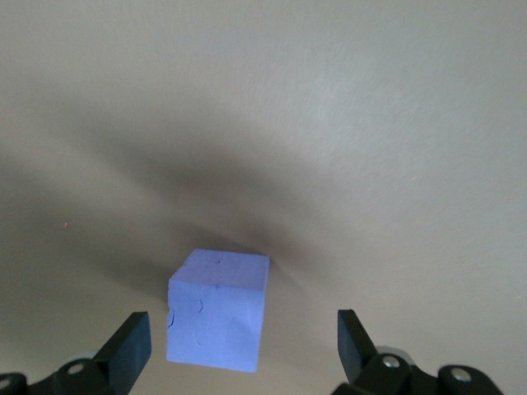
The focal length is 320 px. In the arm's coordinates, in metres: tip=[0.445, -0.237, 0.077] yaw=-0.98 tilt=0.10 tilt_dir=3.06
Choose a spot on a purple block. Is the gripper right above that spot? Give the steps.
Purple block: at (216, 291)
Spot straight below the gripper: (250, 283)
Offset right in the image ≈ -0.021 m
Offset up in the image ≈ -0.003 m
Image right, in the arm's axes = (cos(yaw), sin(yaw)) = (cos(-0.98), sin(-0.98)) = (0.557, -0.830)
Image up, in the arm's axes = (-sin(yaw), cos(yaw)) = (0.830, 0.557)
Move = offset right · image right + offset up · image up = -0.021 · (0.557, -0.830) + (-0.003) · (0.830, 0.557) = (-0.014, 0.016) m
Target = tip + move = (0.445, -0.237) + (-0.014, 0.016) = (0.431, -0.221) m
Length of the move = √((-0.014)² + 0.016²) = 0.021 m
Lined up (within 0.02 m)? 0.021 ≥ 0.02, so no
